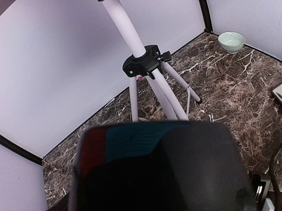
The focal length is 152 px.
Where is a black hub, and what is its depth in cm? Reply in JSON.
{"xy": [143, 64], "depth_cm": 18.8}
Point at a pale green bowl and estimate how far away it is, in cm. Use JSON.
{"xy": [232, 42], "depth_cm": 51.2}
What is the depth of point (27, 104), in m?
0.51
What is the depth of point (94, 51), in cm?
54.5
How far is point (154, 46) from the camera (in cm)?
20.7
